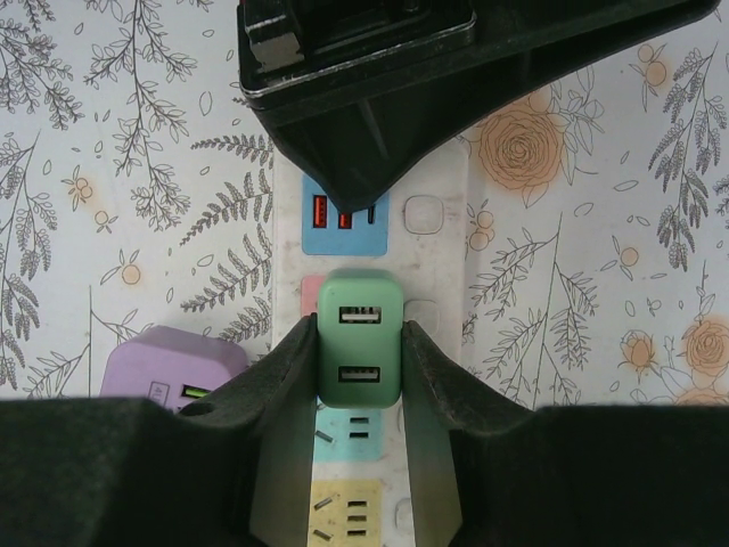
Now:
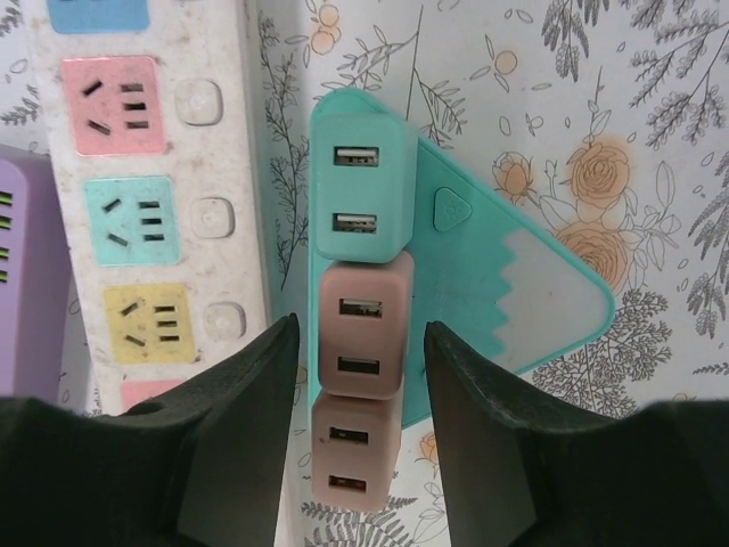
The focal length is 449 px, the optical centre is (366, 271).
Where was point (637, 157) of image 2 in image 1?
out of view
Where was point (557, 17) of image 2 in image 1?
[668, 222]
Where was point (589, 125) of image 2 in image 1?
[698, 307]
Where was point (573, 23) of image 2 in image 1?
[681, 226]
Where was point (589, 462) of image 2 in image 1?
on the gripper
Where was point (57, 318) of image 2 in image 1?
hidden
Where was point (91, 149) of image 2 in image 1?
hidden
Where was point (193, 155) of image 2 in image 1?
hidden
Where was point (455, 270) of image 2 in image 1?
hidden
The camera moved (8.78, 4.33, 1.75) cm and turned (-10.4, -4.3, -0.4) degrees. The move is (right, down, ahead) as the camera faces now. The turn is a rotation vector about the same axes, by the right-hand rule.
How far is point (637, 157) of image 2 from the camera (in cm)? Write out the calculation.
Match in image 1: out of view, so can't triangulate
Depth ≈ 19.8 cm
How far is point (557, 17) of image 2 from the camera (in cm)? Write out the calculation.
Match in image 1: (668, 222)
Lens distortion: small
Corrected for the turn = (668, 222) rotated by (10.4, 4.3, 0.4) degrees = (734, 134)
Parallax in x = 734 − 557 = 177 px
Pixels from centre = 734 − 366 = 368 px
Depth = (focal length × move right − pixels from centre × move ahead) ÷ parallax = (449 × 8.78 − 368 × 1.75) ÷ 177 = (3942.22 − 644) ÷ 177 = 3298.22 ÷ 177 = 18.6 cm
